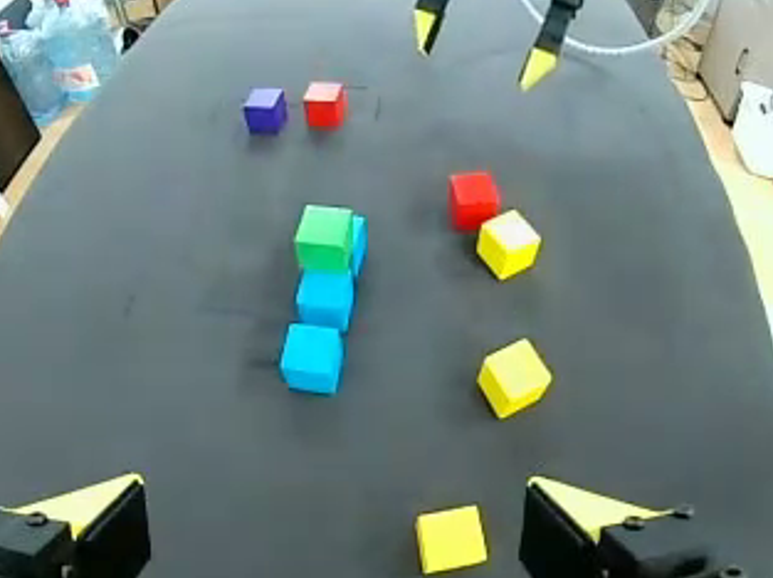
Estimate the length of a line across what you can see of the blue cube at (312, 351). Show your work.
Physical span ≈ 4.0 cm
Endpoints: (306, 392), (316, 326)
Span in the image = √((316 − 306)² + (392 − 326)²) = 67 px
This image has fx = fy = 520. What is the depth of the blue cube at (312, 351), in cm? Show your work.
Distance = focal length × physical span ÷ span in the image = 520 × 4.0 ÷ 67 = 31.0 cm
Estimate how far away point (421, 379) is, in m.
0.318
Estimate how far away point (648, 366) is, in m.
0.302
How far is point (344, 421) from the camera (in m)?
0.308
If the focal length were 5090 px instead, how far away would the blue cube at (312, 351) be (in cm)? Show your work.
Distance = focal length × physical span ÷ span in the image = 5090 × 4.0 ÷ 67 = 303.9 cm
